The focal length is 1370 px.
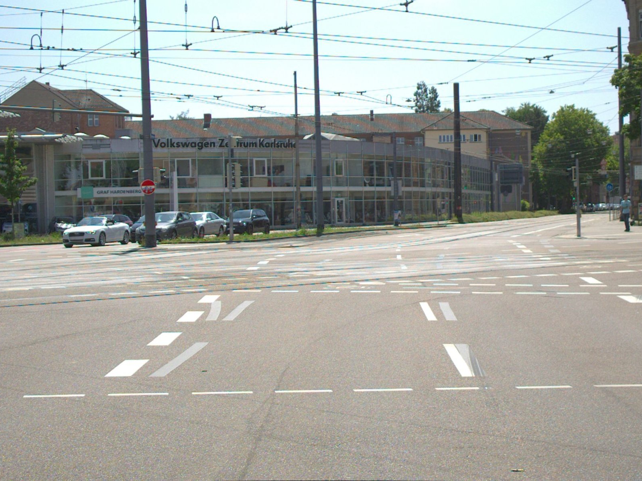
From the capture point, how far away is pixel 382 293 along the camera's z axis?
2342 cm

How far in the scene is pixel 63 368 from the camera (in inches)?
537

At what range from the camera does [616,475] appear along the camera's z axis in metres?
8.05

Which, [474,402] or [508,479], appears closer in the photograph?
[508,479]

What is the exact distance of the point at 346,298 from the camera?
2261cm

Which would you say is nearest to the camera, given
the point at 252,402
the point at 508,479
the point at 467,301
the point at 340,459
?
the point at 508,479

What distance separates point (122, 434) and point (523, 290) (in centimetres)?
1553

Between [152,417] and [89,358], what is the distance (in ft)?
14.4

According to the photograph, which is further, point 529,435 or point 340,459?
point 529,435

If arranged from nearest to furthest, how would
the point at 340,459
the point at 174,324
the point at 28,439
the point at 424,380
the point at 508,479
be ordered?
1. the point at 508,479
2. the point at 340,459
3. the point at 28,439
4. the point at 424,380
5. the point at 174,324

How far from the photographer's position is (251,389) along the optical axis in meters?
12.1

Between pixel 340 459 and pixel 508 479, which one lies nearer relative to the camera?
pixel 508 479

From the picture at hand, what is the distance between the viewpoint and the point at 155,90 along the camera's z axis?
55533 mm

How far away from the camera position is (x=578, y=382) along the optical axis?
490 inches

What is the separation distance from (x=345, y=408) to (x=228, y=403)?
99 centimetres

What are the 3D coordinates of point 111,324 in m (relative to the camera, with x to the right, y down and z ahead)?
(-2.81, 1.12, 18.47)

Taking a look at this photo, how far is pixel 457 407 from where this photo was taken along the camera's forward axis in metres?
10.9

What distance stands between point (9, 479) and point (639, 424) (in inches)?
184

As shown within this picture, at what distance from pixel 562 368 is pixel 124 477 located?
6.59 m

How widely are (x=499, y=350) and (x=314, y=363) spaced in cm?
252

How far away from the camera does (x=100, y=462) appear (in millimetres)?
8502

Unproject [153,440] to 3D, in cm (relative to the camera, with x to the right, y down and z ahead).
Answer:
(-114, 135, 932)

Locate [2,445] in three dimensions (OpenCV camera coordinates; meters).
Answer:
(-2.12, 1.35, 9.15)
